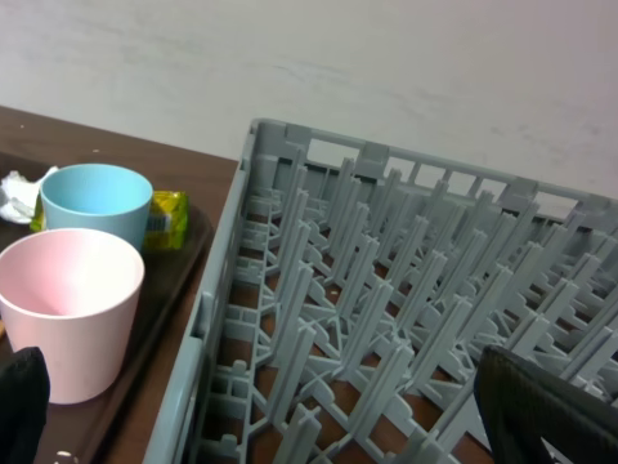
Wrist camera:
- What's the z-distance of the surface at (63, 76) from the camera?
- About 54.8 centimeters
- What's the z-distance of the surface at (170, 244) from the camera?
- About 38.4 centimeters
- What's the z-distance of the surface at (425, 313) from the camera?
- About 37.8 centimeters
- What's the z-distance of the surface at (318, 165) from the camera?
- About 50.9 centimeters
- What's the z-distance of the surface at (143, 206) from the camera?
- About 28.9 centimeters
- What's the z-distance of the surface at (95, 383) from the camera?
- About 23.7 centimeters
- How far is the surface at (398, 401) from me, looking through this camera?
- About 28.7 centimeters
